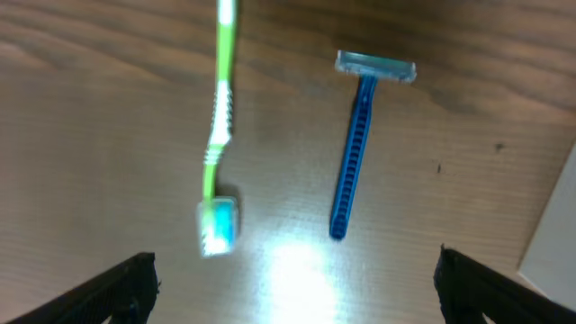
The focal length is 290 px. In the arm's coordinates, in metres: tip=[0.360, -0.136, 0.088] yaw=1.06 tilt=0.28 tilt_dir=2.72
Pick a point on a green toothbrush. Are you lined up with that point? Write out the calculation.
Green toothbrush: at (217, 208)
Where the gripper would land: (292, 188)
Gap right in the image ≈ -0.047 m
Gap up in the image ≈ -0.012 m
Image right, in the arm's axes = (cos(yaw), sin(yaw)) = (cos(1.06), sin(1.06)) = (0.489, 0.872)
Image up, in the arm's axes = (-sin(yaw), cos(yaw)) = (-0.872, 0.489)
Move = gap right × image right + gap up × image up = -0.047 × (0.489, 0.872) + (-0.012) × (-0.872, 0.489) = (-0.013, -0.047) m
New position = tip + move = (0.360, -0.136) + (-0.013, -0.047) = (0.347, -0.183) m
Length of the move = √((-0.013)² + (-0.047)²) = 0.049 m
Lined up (within 0.02 m)? 0.049 ≥ 0.02, so no
